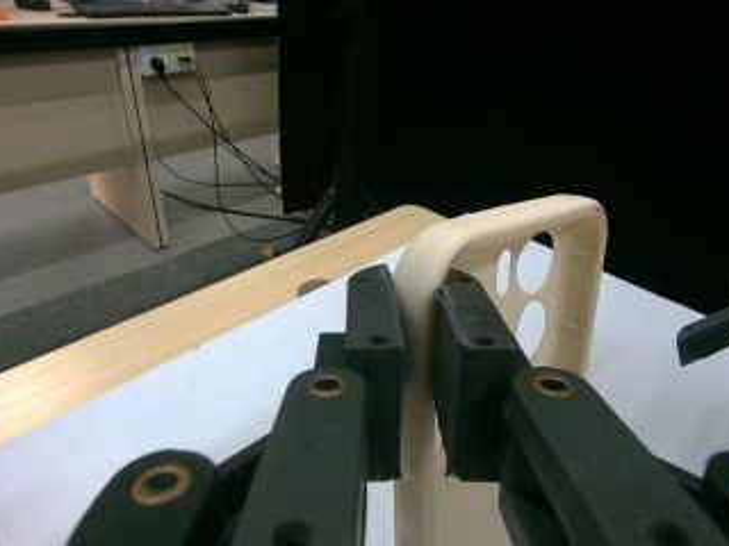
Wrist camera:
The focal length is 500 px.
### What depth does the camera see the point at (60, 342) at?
1.37m.

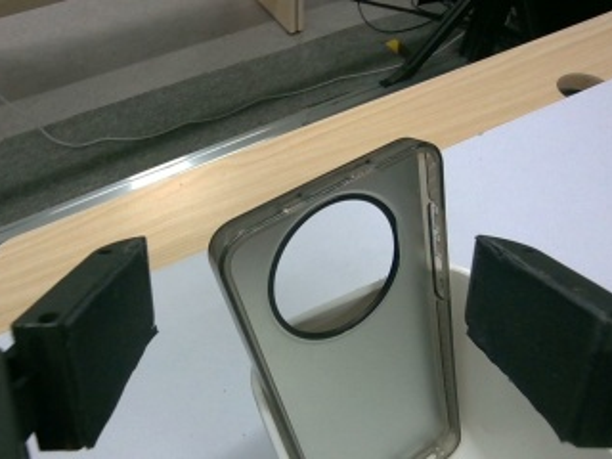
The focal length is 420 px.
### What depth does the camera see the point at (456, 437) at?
0.21m.

